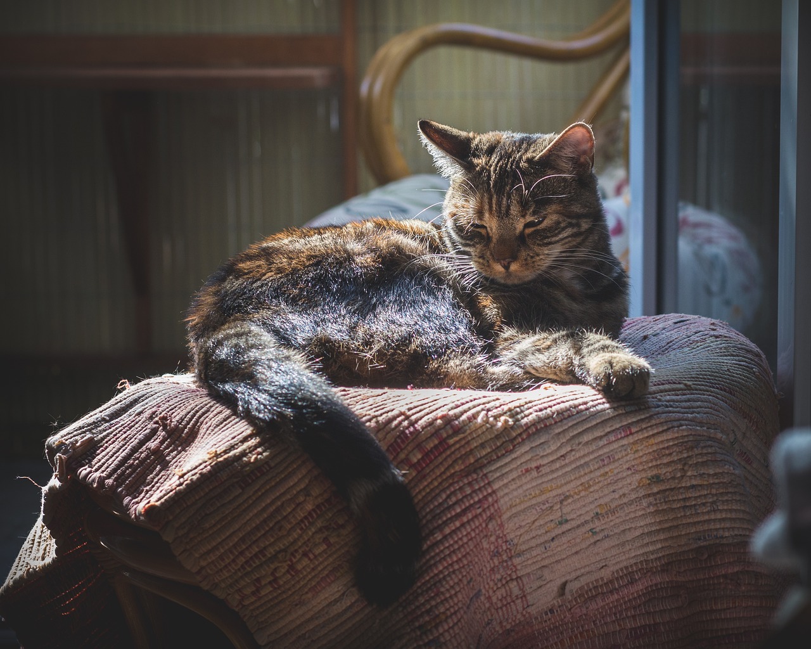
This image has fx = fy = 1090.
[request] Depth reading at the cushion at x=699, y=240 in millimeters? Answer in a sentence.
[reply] I'd say 929 millimeters.
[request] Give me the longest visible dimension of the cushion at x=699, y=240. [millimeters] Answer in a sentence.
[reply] It comes to about 380 millimeters.
